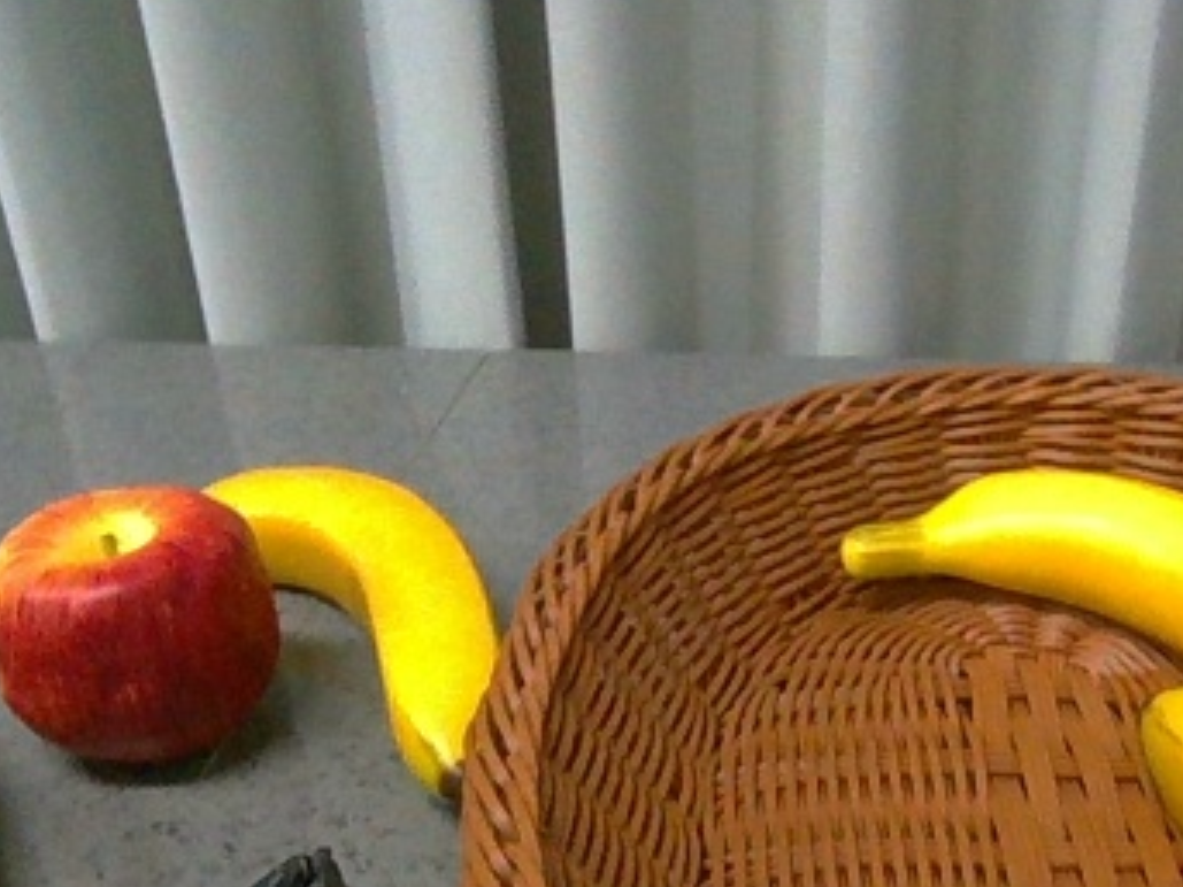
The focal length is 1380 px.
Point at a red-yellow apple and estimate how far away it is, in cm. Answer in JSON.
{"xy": [125, 598], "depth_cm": 33.9}
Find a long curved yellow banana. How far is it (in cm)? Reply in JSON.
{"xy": [1139, 553], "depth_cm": 37.9}
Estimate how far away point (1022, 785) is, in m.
0.342
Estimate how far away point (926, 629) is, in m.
0.399
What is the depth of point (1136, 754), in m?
0.352
